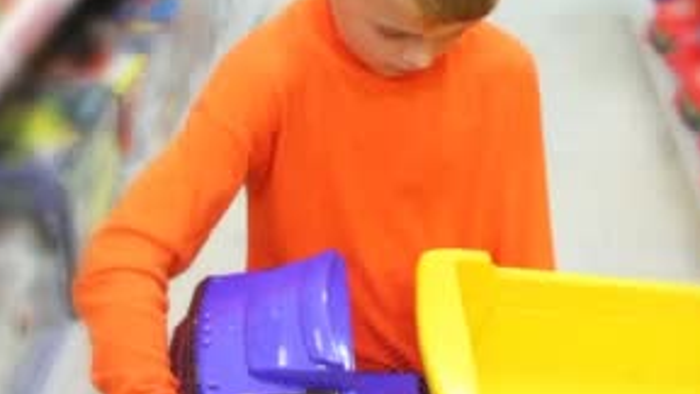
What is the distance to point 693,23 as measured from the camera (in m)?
2.50

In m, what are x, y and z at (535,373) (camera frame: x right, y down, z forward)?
(0.19, 0.18, 1.18)

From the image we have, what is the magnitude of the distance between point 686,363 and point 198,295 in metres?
0.51

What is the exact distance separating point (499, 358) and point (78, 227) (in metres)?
0.89

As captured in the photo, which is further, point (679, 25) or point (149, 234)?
point (679, 25)

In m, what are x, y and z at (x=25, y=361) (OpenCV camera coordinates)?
(-0.47, 0.24, 1.70)

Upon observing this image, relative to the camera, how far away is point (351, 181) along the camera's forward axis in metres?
1.07

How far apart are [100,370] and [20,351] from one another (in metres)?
0.82

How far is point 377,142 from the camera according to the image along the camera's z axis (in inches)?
41.5

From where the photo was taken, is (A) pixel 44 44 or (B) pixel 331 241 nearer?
(B) pixel 331 241

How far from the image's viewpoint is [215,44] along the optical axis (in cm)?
290

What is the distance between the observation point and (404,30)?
3.10ft

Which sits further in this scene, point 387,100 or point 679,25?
point 679,25

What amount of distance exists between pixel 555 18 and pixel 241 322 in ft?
9.27

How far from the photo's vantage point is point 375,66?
103 centimetres

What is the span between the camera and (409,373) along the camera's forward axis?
3.54ft

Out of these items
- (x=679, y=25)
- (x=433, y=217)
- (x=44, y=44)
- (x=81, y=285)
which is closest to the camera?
(x=81, y=285)

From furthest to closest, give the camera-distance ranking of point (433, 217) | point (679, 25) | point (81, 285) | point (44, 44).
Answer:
1. point (679, 25)
2. point (44, 44)
3. point (433, 217)
4. point (81, 285)

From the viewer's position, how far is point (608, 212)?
8.51 feet

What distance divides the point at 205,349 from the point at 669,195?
6.13 feet

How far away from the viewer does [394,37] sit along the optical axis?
966 millimetres

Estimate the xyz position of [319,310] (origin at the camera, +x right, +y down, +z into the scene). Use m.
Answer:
(-0.03, 0.10, 0.98)

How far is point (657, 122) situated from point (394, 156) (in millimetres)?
2100
